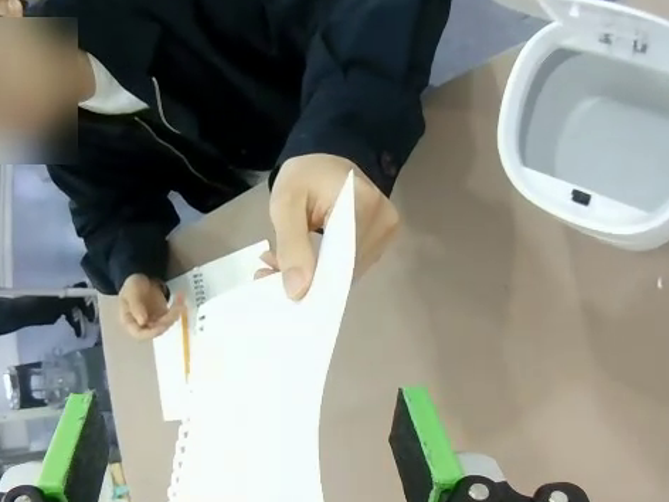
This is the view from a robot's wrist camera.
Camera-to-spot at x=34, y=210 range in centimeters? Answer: 323.7
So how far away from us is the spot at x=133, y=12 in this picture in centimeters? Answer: 47.4
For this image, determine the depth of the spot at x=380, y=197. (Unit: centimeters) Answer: 32.6
